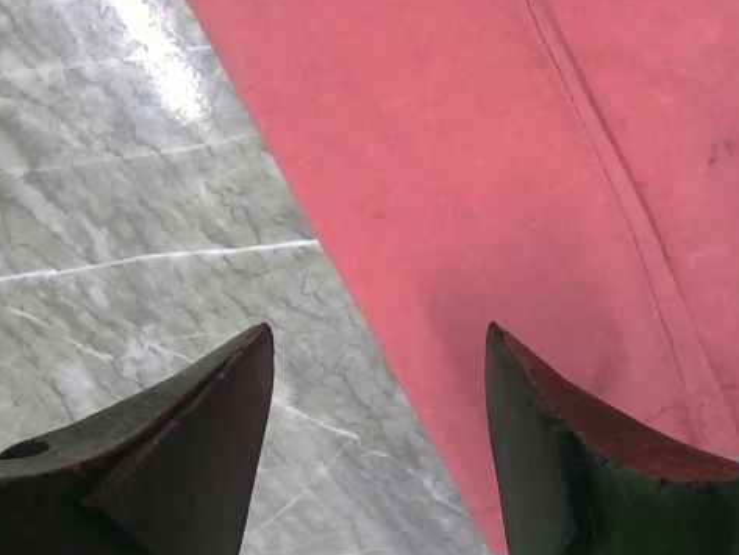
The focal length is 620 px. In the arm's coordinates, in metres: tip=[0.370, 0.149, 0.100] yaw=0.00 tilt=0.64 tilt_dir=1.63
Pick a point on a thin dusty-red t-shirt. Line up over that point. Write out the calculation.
Thin dusty-red t-shirt: at (581, 121)
Going straight down, the gripper lands at: (397, 262)
Offset right in the picture ≈ 0.065 m
Offset up in the picture ≈ 0.052 m
Picture right, in the arm's axes = (cos(yaw), sin(yaw)) = (cos(0.00), sin(0.00)) = (1.000, 0.000)
Picture up, in the arm's axes = (-sin(yaw), cos(yaw)) = (0.000, 1.000)
Move = offset right · picture right + offset up · picture up = 0.065 · (1.000, 0.000) + 0.052 · (0.000, 1.000) = (0.065, 0.052) m
Target = tip + move = (0.370, 0.149) + (0.065, 0.052) = (0.435, 0.201) m
Length of the move = √(0.065² + 0.052²) = 0.083 m
Lined up before moving (within 0.02 m)? 0.083 ≥ 0.02, so no
